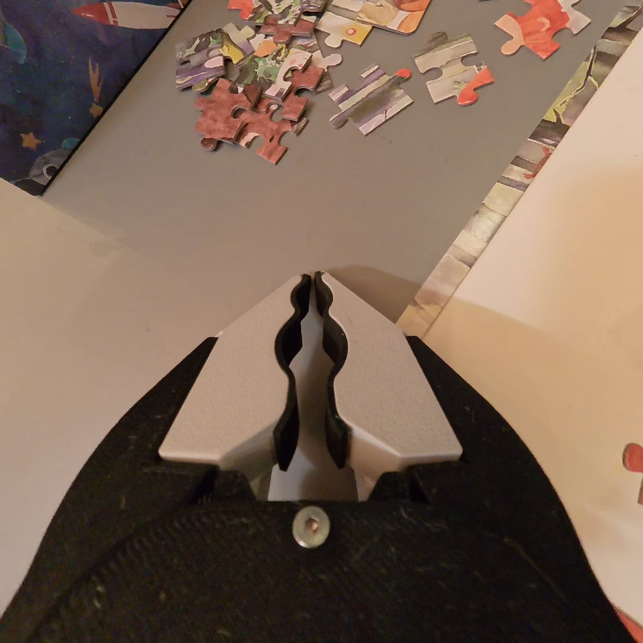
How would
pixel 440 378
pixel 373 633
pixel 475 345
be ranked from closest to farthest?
pixel 373 633 < pixel 440 378 < pixel 475 345

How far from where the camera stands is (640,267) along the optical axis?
0.443 feet

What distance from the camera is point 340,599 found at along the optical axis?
0.144 ft

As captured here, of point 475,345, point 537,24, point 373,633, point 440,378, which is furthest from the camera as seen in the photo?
point 537,24

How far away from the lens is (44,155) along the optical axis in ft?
0.568

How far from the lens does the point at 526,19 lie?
0.162 m

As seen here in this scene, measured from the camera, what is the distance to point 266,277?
15.6cm

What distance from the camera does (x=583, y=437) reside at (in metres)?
0.127

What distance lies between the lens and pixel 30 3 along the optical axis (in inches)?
5.57

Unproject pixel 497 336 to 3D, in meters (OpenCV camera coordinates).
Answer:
(0.076, 0.006, 0.138)

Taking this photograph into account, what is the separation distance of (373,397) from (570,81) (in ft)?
0.627

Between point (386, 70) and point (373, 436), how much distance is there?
0.193m

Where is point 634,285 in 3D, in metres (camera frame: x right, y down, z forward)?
(0.131, -0.015, 0.134)

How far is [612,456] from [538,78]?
0.178 m

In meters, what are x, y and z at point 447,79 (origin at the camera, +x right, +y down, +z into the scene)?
(0.065, -0.127, 0.161)

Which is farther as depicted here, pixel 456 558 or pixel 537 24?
pixel 537 24

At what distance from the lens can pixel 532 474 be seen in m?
0.063

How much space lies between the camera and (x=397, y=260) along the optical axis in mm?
149

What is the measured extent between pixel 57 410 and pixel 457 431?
0.612ft

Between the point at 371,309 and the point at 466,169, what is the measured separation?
0.097 metres

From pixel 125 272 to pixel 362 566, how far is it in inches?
6.91

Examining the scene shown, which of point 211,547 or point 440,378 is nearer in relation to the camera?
point 211,547
